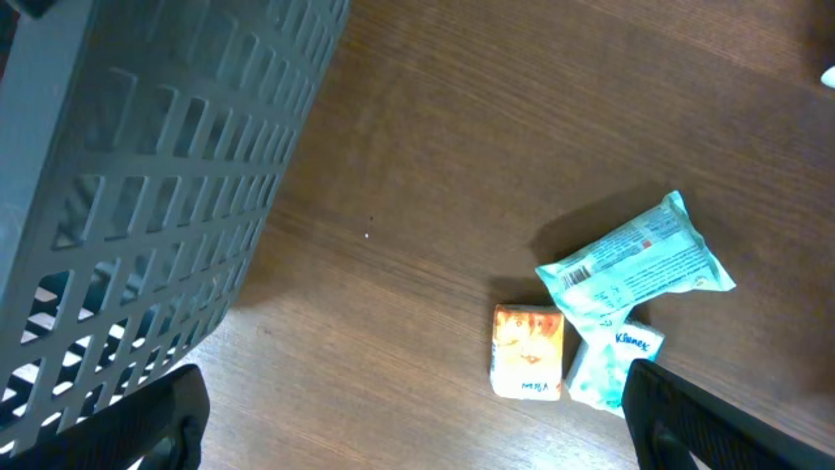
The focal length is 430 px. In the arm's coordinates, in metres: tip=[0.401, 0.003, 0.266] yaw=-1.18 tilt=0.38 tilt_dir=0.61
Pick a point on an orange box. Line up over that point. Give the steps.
Orange box: pixel (526, 366)
Going straight down, the gripper lands at: (446, 249)
Offset right in the picture ≈ 0.068 m
Offset up in the picture ≈ -0.092 m
Picture right, in the arm's axes = (cos(yaw), sin(yaw)) = (cos(-1.18), sin(-1.18)) = (0.381, -0.925)
Picture up, in the arm's axes = (-sin(yaw), cos(yaw)) = (0.925, 0.381)
Move = offset right × picture right + offset up × picture up = 0.068 × (0.381, -0.925) + (-0.092) × (0.925, 0.381) = (-0.059, -0.098) m
Target = tip + move = (0.401, 0.003) + (-0.059, -0.098) = (0.342, -0.095) m
Length of the move = √((-0.059)² + (-0.098)²) = 0.114 m
Lined up to begin with (within 0.02 m)? 0.114 ≥ 0.02, so no
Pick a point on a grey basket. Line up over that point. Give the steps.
Grey basket: pixel (158, 93)
Going straight down, the gripper lands at: (446, 249)
Offset right in the picture ≈ -0.107 m
Offset up in the picture ≈ 0.082 m
Picture right, in the arm's axes = (cos(yaw), sin(yaw)) = (cos(-1.18), sin(-1.18)) = (0.381, -0.925)
Picture up, in the arm's axes = (-sin(yaw), cos(yaw)) = (0.925, 0.381)
Move = offset right × picture right + offset up × picture up = -0.107 × (0.381, -0.925) + 0.082 × (0.925, 0.381) = (0.035, 0.130) m
Target = tip + move = (0.401, 0.003) + (0.035, 0.130) = (0.436, 0.133) m
Length of the move = √(0.035² + 0.130²) = 0.135 m
Lined up to begin with (within 0.02 m)? 0.135 ≥ 0.02, so no
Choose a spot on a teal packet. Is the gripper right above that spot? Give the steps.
Teal packet: pixel (650, 260)
Going straight down, the gripper lands at: (446, 249)
Offset right in the picture ≈ 0.157 m
Offset up in the picture ≈ -0.001 m
Picture right, in the arm's axes = (cos(yaw), sin(yaw)) = (cos(-1.18), sin(-1.18)) = (0.381, -0.925)
Picture up, in the arm's axes = (-sin(yaw), cos(yaw)) = (0.925, 0.381)
Move = offset right × picture right + offset up × picture up = 0.157 × (0.381, -0.925) + (-0.001) × (0.925, 0.381) = (0.059, -0.146) m
Target = tip + move = (0.401, 0.003) + (0.059, -0.146) = (0.460, -0.143) m
Length of the move = √(0.059² + (-0.146)²) = 0.157 m
Lined up (within 0.02 m)? 0.157 ≥ 0.02, so no
